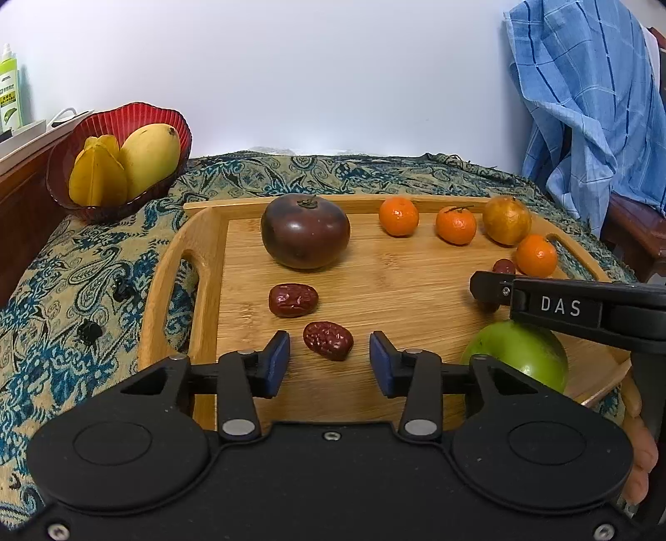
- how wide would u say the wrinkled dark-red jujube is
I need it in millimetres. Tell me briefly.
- roughly 20 millimeters
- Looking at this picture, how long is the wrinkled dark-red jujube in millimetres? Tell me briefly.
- Probably 28 millimeters.
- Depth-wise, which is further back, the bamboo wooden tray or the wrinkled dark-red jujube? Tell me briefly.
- The bamboo wooden tray.
